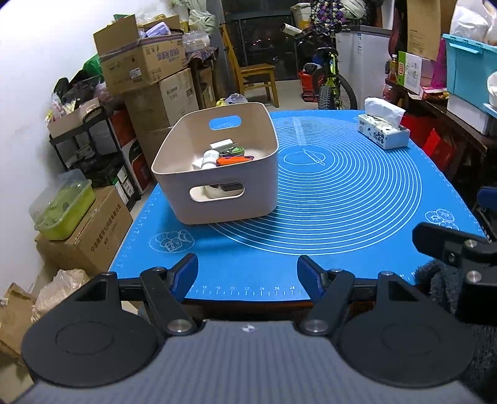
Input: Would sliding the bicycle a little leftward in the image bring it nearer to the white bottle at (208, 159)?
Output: yes
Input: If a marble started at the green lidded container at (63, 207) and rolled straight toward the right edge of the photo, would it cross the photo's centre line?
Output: yes
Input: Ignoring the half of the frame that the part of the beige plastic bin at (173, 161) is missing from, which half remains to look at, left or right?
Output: left
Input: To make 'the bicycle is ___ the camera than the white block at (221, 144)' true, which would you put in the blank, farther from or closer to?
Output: farther from
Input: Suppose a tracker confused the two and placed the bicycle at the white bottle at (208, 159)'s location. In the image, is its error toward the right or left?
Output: left
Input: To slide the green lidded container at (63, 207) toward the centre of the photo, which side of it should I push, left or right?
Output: left
